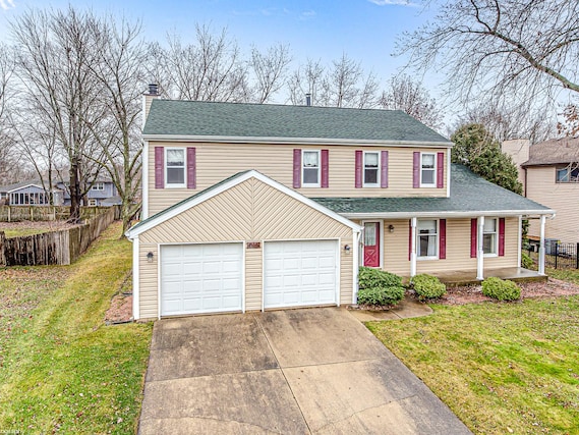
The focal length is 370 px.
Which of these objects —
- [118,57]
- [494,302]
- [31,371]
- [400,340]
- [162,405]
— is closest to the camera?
[162,405]

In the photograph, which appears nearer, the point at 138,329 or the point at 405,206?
the point at 138,329

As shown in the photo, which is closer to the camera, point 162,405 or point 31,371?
point 162,405

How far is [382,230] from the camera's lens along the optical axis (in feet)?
45.6

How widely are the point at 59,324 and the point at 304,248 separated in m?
6.62

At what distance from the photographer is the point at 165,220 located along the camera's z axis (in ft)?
31.7

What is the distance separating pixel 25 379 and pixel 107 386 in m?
1.60

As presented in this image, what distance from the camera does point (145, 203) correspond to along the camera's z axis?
42.6 ft

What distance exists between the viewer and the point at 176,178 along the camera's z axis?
13.2m

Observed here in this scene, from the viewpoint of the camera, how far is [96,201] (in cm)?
5857

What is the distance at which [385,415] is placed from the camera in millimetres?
5850

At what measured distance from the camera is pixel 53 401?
6124 millimetres

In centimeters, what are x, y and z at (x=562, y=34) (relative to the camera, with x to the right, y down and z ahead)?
(577, -388, 775)

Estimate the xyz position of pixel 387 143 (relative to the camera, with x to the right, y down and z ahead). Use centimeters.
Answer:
(379, -288, 1441)

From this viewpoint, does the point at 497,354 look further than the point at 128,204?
No

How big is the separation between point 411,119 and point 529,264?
820cm

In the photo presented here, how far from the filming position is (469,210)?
44.0 feet

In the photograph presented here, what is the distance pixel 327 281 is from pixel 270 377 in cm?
434

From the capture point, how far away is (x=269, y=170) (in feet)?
45.6

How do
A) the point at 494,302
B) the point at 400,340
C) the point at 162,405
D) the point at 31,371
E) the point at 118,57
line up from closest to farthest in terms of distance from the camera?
the point at 162,405, the point at 31,371, the point at 400,340, the point at 494,302, the point at 118,57

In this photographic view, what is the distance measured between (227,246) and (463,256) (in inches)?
384

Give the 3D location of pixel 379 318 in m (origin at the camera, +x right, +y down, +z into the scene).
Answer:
(2.43, 2.73, 10.07)

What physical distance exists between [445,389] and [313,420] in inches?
100
